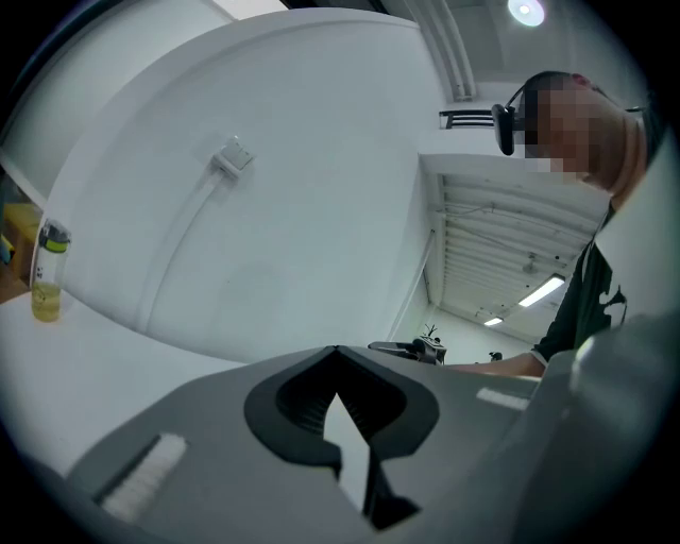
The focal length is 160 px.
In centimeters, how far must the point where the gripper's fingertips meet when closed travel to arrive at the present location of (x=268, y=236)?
45.5

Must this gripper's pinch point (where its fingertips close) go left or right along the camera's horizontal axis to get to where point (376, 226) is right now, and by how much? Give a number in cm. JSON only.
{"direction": "right", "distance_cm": 20.9}

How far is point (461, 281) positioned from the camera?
10.020 feet

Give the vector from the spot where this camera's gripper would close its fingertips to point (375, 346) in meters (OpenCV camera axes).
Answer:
(0.067, 0.104, 0.199)

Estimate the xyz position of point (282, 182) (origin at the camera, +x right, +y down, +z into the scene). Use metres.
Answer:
(-0.178, -0.277, 0.446)

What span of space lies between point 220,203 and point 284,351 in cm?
60.2

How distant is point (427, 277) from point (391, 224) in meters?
2.799

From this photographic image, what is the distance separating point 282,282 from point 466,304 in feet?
17.208

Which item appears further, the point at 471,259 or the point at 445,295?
the point at 445,295

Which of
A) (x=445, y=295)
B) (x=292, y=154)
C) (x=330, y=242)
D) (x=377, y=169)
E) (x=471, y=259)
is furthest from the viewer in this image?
(x=445, y=295)

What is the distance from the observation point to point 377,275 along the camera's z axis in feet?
3.536

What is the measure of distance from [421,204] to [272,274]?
1489 millimetres

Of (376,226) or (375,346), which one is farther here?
(376,226)

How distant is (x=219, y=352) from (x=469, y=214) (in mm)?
2466

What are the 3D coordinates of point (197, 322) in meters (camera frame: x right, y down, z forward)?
(-0.408, 0.148, 0.359)

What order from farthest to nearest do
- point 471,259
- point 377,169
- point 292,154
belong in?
1. point 471,259
2. point 377,169
3. point 292,154

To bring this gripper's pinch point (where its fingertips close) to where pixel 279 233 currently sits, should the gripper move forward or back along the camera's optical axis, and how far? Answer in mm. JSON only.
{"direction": "forward", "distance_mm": 384}

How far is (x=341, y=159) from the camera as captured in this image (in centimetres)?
57.9

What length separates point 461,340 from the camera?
14.147ft

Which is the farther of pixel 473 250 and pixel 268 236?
pixel 473 250

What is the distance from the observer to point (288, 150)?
420mm

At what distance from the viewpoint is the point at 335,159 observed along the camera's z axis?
558mm

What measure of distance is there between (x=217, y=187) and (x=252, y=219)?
0.129 metres

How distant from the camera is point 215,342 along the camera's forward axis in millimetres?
408

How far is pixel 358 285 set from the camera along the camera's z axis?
0.931 meters

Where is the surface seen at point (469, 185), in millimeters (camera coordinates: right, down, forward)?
(1346, -891, 1277)

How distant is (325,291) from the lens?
28.79 inches
